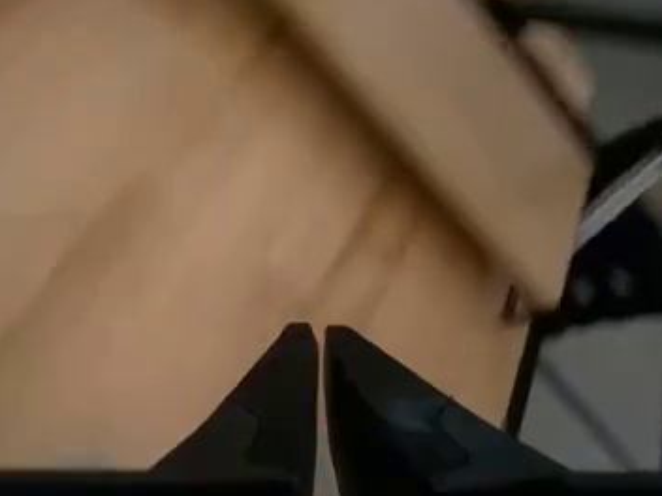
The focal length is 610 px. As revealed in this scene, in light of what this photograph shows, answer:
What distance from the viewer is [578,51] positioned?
718 mm

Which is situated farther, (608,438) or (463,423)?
(608,438)

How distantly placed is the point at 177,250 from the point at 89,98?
9.8 centimetres

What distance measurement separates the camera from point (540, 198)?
0.524 m

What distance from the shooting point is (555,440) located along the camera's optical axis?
2.041 meters

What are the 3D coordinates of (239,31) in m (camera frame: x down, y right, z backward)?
(-0.148, -0.063, -0.410)

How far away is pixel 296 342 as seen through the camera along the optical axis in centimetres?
9.6

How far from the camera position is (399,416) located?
71 millimetres

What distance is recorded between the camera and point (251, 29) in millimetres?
417

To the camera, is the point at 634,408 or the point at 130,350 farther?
the point at 634,408

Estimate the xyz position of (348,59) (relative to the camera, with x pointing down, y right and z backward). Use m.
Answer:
(-0.127, 0.011, -0.414)

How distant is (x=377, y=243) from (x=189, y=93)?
171mm

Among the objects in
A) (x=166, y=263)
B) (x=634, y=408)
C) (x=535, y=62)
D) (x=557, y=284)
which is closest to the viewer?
(x=166, y=263)

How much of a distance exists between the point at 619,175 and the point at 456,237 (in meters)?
0.218

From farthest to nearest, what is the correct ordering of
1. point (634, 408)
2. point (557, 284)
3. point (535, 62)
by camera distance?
point (634, 408) → point (535, 62) → point (557, 284)

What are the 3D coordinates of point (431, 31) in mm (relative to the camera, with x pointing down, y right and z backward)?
(-168, 76, -480)

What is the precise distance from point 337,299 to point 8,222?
0.210m

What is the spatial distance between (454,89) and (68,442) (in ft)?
1.209

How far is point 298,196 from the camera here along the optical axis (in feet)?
1.341

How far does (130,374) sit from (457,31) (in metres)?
0.375

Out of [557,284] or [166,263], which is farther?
[557,284]

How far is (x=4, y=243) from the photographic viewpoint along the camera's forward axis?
27.9 cm

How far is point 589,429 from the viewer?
2.188 metres
